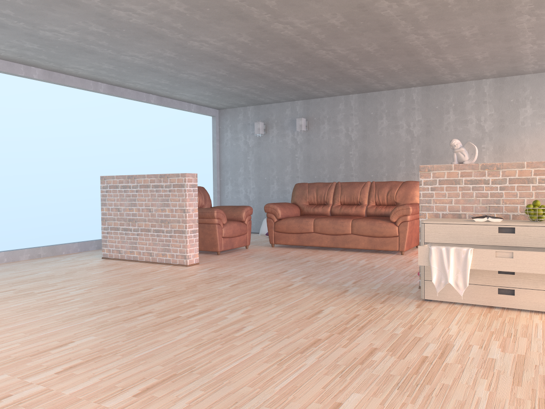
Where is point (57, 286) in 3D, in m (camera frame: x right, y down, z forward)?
(-1.96, 0.75, 4.31)

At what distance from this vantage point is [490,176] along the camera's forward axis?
3.75 m

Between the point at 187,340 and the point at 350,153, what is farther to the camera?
the point at 350,153

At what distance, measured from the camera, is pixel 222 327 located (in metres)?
2.99

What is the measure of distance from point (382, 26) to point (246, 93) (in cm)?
356

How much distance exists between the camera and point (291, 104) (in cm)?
870

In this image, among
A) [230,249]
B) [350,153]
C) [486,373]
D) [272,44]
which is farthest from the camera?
[350,153]

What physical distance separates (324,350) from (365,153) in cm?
588

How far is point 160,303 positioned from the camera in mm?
3620

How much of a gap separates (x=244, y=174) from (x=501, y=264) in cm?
656

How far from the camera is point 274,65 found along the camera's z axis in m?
6.15

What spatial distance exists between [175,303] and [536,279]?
2.59 meters

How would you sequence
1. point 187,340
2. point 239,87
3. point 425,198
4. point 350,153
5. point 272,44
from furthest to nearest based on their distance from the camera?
1. point 350,153
2. point 239,87
3. point 272,44
4. point 425,198
5. point 187,340

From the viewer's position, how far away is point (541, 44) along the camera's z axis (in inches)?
211

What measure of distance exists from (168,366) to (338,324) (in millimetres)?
1161

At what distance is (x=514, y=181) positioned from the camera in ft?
12.0

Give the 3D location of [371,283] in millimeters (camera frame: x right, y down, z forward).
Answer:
(897, 718, 4290)

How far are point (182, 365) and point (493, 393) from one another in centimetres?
142

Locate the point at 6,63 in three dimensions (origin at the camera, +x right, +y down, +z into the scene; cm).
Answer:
(-326, -172, 577)

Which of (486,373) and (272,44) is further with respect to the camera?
(272,44)

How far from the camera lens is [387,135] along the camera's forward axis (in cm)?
783

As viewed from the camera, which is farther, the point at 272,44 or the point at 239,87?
the point at 239,87

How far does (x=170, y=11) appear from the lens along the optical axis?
4246 millimetres
